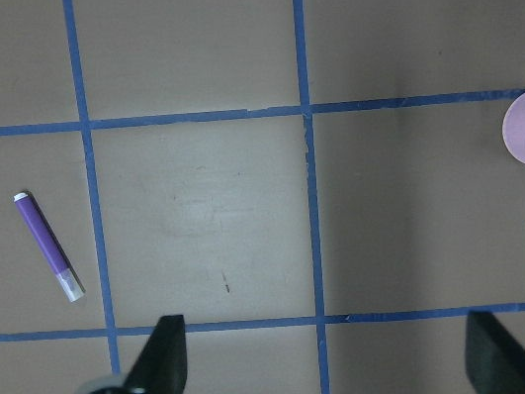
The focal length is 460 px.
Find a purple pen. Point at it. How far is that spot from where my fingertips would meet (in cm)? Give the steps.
Where the fingertips would meet: at (323, 322), depth ≈ 16.0 cm
Purple pen: at (24, 203), depth ≈ 50.3 cm
Ahead = object depth - fingertip depth = 50.3 - 16.0 = 34.3 cm
Right of the fingertips ≈ -30.1 cm
Down from the fingertips ≈ -0.8 cm
Total distance = sqrt(ahead^2 + right^2 + down^2) = sqrt(34.3^2 + (-30.1)^2 + (-0.8)^2) = 45.6 cm
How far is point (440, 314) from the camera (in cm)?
51.9
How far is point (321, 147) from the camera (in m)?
0.497
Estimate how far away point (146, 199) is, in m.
0.509
